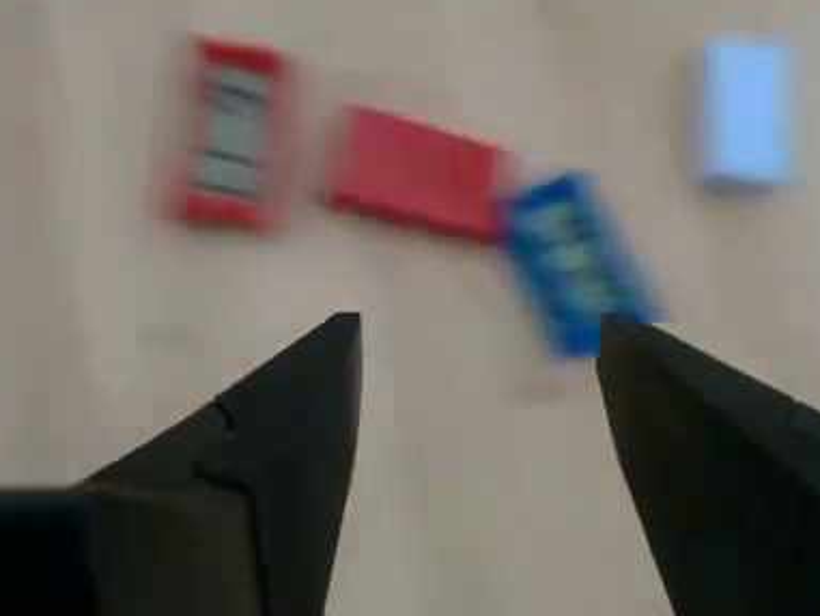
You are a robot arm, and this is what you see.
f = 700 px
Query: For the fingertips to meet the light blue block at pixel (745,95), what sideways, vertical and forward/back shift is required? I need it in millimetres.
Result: 120 mm to the right, 7 mm up and 188 mm forward in the hand's frame.
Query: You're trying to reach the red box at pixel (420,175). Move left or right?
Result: I'd say left.
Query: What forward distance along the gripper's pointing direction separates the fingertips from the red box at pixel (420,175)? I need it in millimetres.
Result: Roughly 135 mm.
